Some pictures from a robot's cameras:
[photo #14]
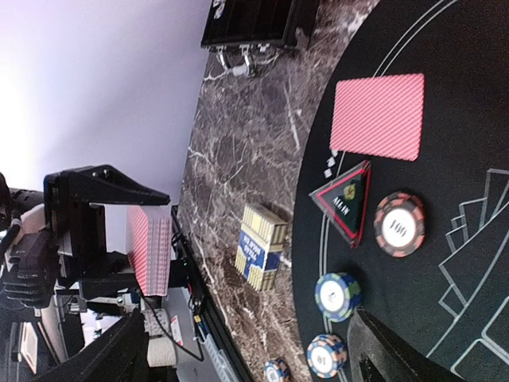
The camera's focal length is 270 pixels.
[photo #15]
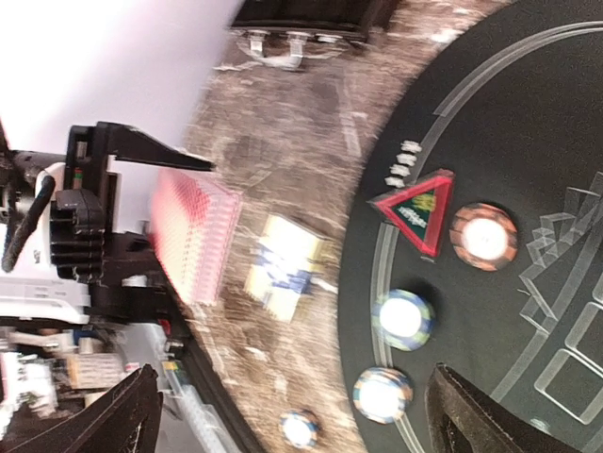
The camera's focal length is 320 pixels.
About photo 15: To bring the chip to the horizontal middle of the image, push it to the left.
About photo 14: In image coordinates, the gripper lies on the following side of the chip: left.
